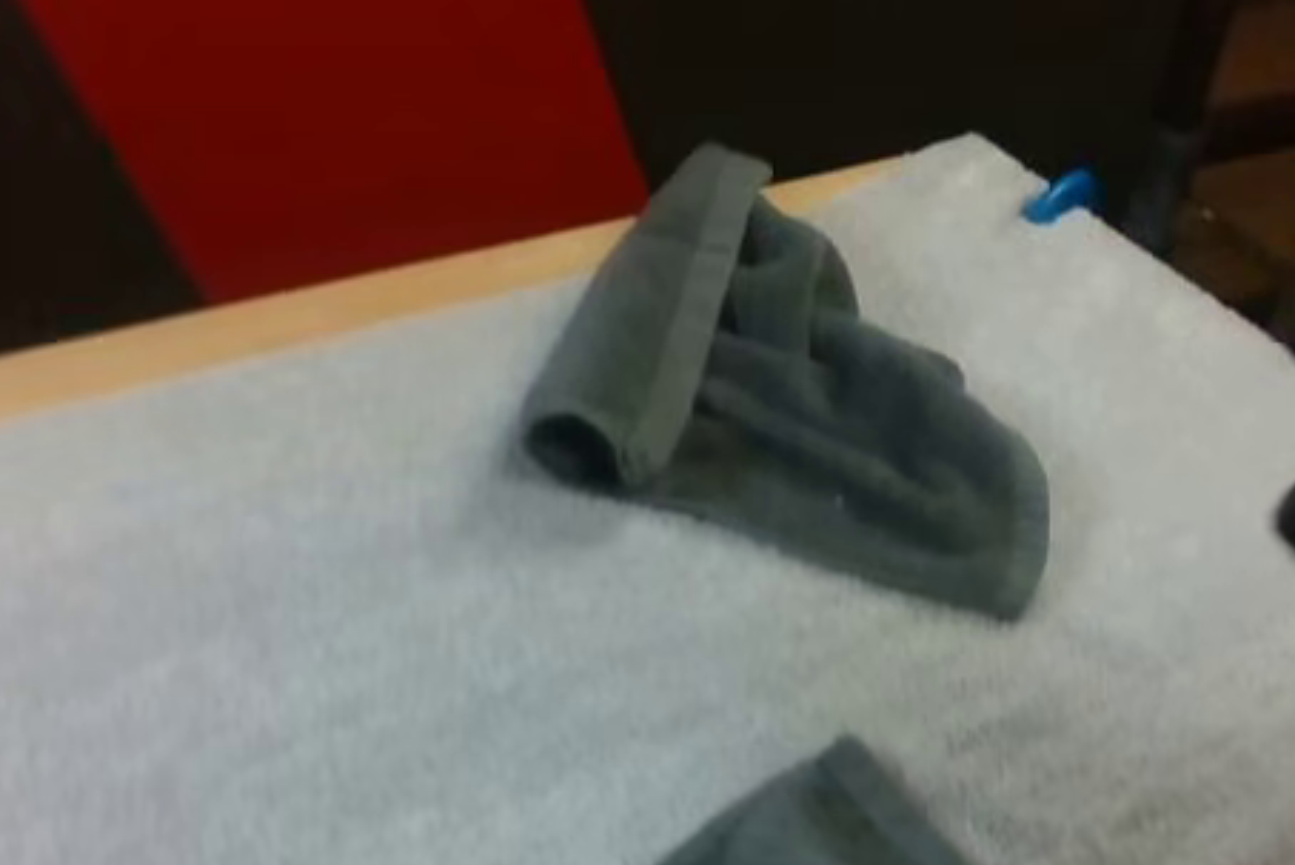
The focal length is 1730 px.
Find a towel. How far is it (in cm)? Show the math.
Position in the image: (714, 383)
Endpoints: (586, 295), (1020, 437)
Size in pixels = sqrt((1020 - 586)^2 + (437 - 295)^2) = 457 px
True size ≈ 16.8 cm
Depth = focal length * true size / size in pixels = 1730 * 16.8 / 457 = 63.6 cm
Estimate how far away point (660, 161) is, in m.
1.045
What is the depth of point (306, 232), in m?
0.923
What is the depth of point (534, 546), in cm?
56.3
